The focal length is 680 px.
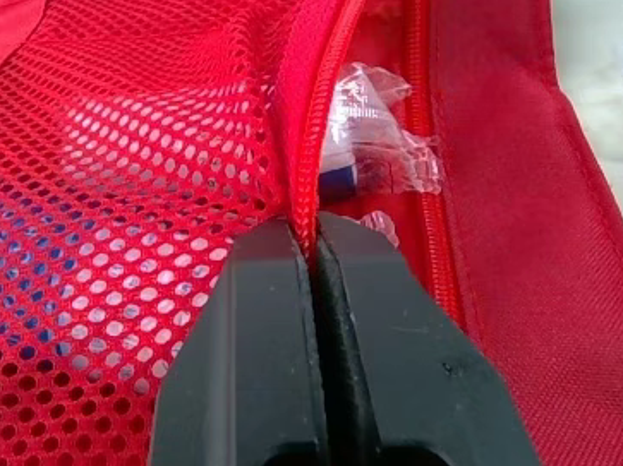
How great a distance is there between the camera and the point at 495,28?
0.17m

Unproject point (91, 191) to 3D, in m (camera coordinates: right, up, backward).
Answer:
(-0.041, 0.008, -0.122)

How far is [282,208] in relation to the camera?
0.11 m

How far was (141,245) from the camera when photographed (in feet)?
0.36

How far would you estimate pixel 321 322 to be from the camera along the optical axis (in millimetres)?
76

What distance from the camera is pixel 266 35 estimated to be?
155 millimetres

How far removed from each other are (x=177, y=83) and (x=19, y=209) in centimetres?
4.5

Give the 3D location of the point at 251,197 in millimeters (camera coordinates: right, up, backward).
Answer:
(-10, 6, -110)

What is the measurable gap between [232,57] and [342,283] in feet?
0.28

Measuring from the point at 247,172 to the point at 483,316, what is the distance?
0.05 meters

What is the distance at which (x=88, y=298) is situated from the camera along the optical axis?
10.7cm

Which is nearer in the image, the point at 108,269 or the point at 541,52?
the point at 108,269

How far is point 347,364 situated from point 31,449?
5.8cm

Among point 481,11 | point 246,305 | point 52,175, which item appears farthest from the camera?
point 481,11

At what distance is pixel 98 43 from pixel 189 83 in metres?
0.04

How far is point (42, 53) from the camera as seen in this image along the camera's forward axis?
0.16 m

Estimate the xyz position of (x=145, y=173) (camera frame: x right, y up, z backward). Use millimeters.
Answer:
(-31, 11, -121)

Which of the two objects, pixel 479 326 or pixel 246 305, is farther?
pixel 479 326

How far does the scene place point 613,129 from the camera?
16.5 cm

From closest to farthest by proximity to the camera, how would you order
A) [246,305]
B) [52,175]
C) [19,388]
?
1. [246,305]
2. [19,388]
3. [52,175]

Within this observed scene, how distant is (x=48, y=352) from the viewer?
10.4 cm

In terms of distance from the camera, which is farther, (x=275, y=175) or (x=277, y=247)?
(x=275, y=175)

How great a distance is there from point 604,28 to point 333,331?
6.00 inches
